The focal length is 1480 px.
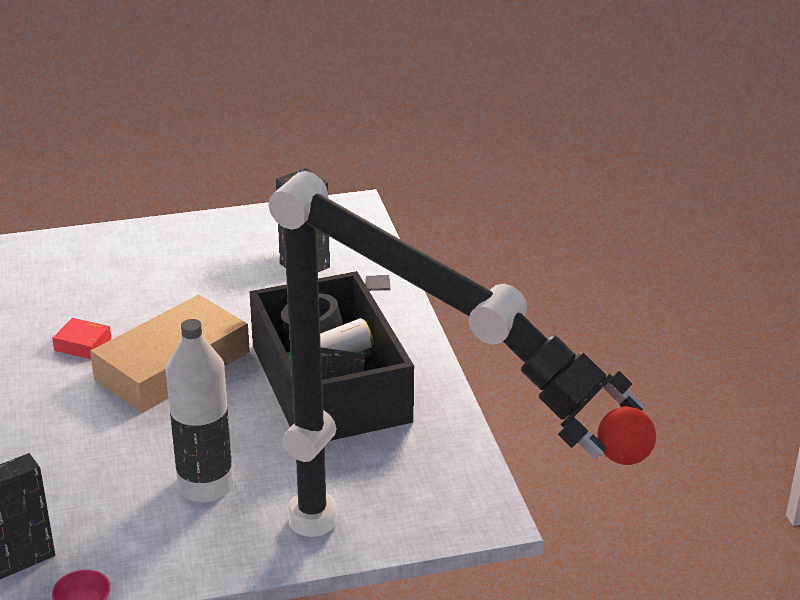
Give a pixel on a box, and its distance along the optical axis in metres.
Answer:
[153, 345], 2.557 metres

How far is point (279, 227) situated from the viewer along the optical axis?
283.9 cm

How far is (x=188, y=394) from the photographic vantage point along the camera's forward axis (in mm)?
2199

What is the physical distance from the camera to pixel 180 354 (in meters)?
2.19

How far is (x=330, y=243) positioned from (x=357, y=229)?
1.03 m

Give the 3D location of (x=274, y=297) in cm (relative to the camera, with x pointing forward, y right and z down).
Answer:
(260.8, -22.2, -0.4)

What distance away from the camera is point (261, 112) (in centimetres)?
516.0

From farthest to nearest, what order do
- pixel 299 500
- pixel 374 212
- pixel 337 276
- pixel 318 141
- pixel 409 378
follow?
pixel 318 141 > pixel 374 212 > pixel 337 276 > pixel 409 378 > pixel 299 500

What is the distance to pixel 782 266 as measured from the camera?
14.296 ft

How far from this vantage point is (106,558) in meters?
2.21

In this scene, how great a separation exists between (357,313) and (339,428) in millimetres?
292

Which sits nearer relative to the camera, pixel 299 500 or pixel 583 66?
pixel 299 500

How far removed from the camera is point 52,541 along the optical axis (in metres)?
2.20

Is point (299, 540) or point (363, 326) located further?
point (363, 326)

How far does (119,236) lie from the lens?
9.753 feet

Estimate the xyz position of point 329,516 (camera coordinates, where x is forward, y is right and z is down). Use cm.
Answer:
(224.7, -10.7, 33.0)

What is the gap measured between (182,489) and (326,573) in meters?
0.29

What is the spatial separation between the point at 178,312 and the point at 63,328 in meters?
0.21
